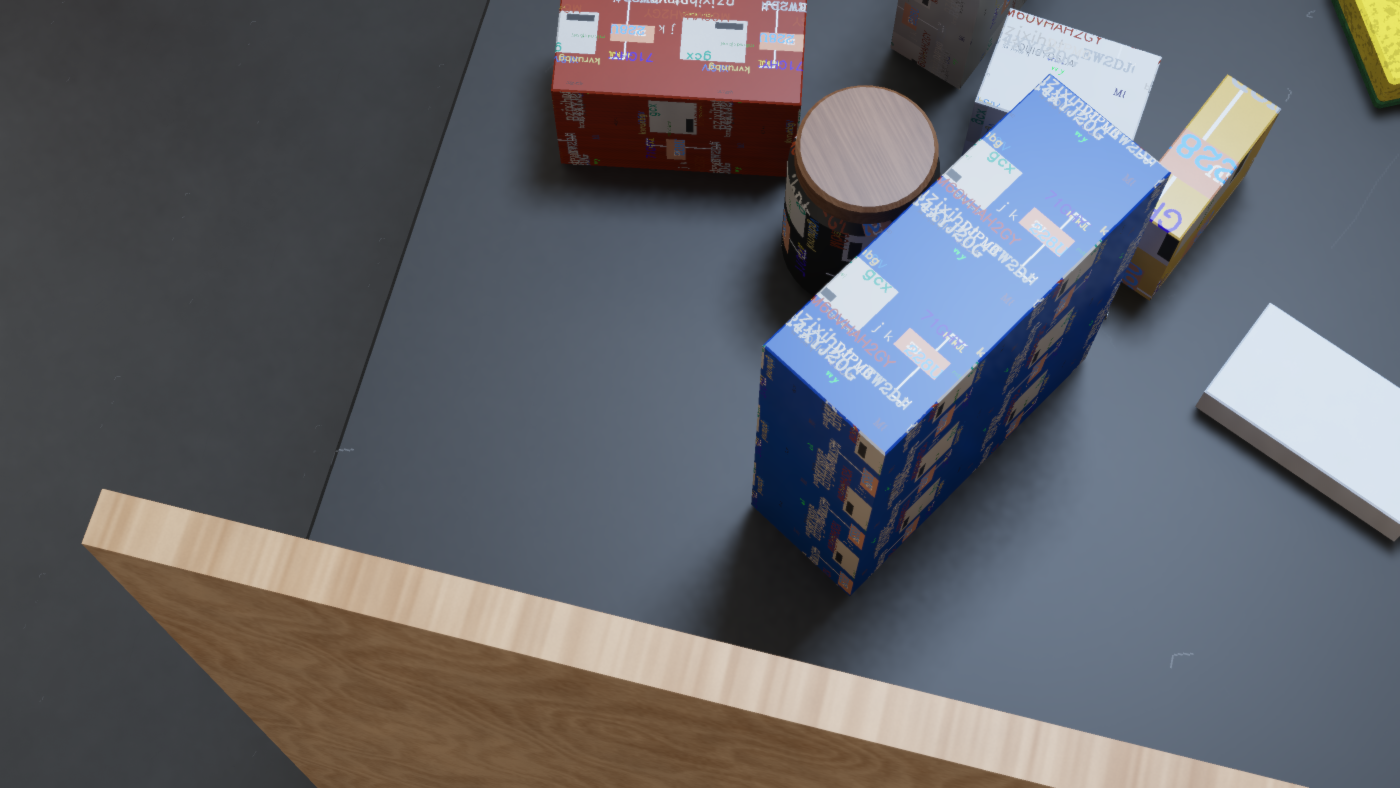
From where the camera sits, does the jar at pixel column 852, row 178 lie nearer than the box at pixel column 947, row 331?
no
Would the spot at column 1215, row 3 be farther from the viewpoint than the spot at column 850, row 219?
yes
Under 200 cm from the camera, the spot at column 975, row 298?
yes
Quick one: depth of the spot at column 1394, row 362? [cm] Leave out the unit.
96.2
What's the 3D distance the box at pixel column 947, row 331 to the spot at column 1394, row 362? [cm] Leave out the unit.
30.8
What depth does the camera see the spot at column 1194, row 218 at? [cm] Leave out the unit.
91.4
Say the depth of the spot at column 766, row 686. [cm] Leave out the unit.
67.4
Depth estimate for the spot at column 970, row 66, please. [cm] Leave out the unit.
100.4
